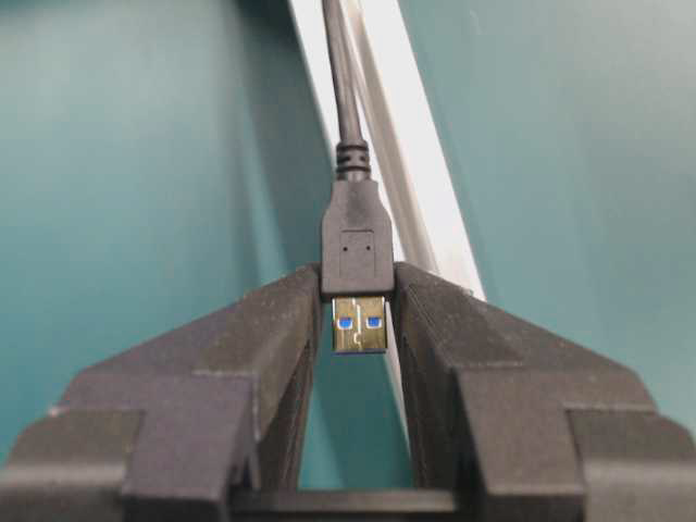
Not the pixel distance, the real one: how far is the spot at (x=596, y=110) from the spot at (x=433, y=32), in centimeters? 5.9 cm.
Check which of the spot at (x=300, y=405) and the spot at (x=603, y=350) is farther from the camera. The spot at (x=603, y=350).
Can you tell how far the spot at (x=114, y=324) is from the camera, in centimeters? 21.5 cm.
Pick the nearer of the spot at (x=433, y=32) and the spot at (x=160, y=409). The spot at (x=160, y=409).
